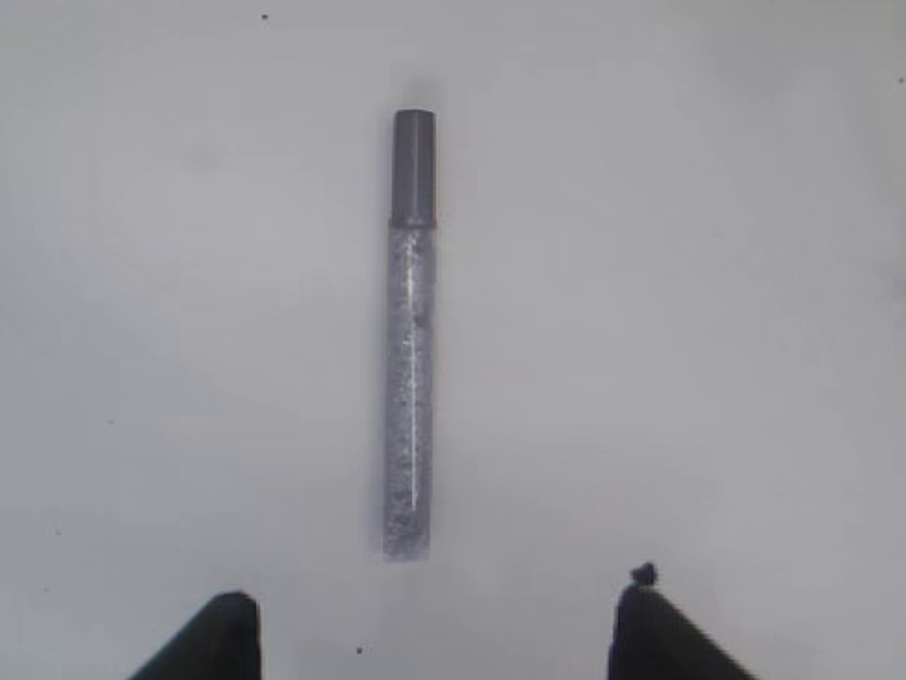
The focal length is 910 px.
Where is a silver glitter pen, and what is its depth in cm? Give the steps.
Position in the image: (411, 223)
Edge pixels: (406, 560), (414, 110)
Apparent span = √((414 − 406)² + (560 − 110)²) = 450 px
Real span ≈ 12.9 cm
Depth = focal length × real span ÷ apparent span = 910 × 12.9 ÷ 450 = 26.1 cm
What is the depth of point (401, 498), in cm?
26.6
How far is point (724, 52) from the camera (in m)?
0.273
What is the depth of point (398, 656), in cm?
28.0
